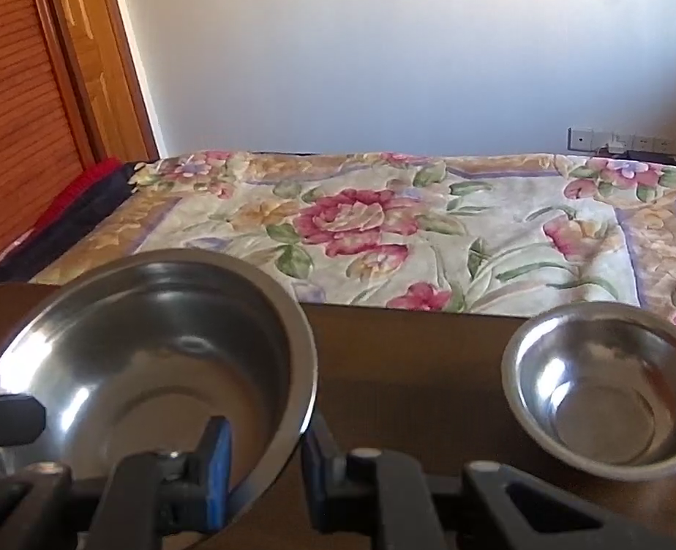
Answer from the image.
- Which of the spot at column 128, row 521 or the small steel bowl at column 612, row 388 is the shorter distance from the camera?
- the spot at column 128, row 521
- Could you work out the distance between the dark wooden table at column 417, row 355 and the floral bed at column 396, row 232, in centimeters?
- ~70.2 cm
- Depth ordering question: the dark wooden table at column 417, row 355 in front of the floral bed at column 396, row 232 relative to the camera?
- yes
